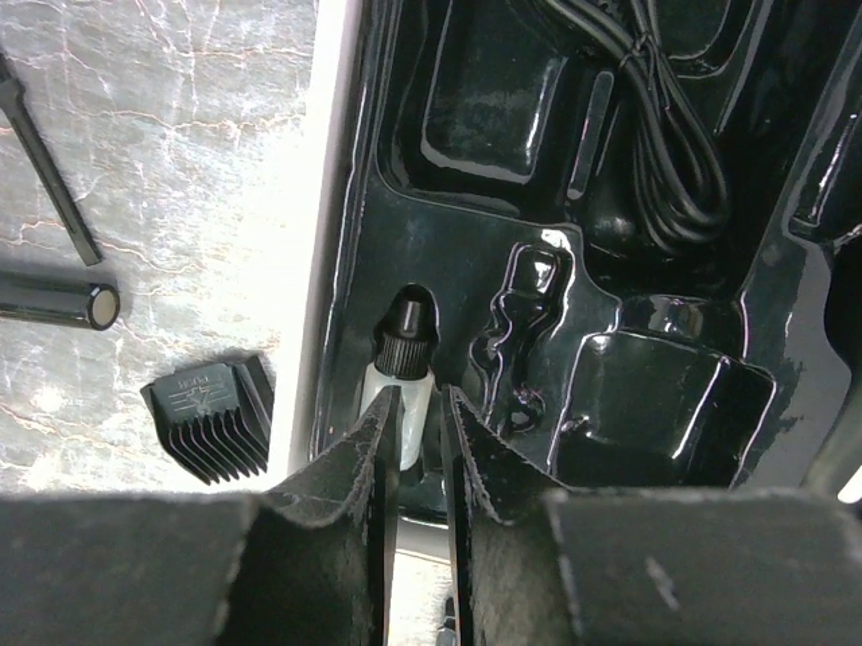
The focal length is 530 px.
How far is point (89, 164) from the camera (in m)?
0.193
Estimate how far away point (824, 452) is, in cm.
15.0
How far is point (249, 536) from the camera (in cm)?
4.2
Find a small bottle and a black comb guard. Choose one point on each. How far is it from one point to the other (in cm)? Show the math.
Small bottle: pixel (402, 362), depth ≈ 14.6 cm
Black comb guard: pixel (210, 411), depth ≈ 20.7 cm
Difference in the image plane ≈ 8.2 cm
Depth difference = 20.7 - 14.6 = 6.1 cm
Straight-line distance = √(difference in the image plane² + depth difference²) = √(8.2² + 6.1²) = 10.2 cm
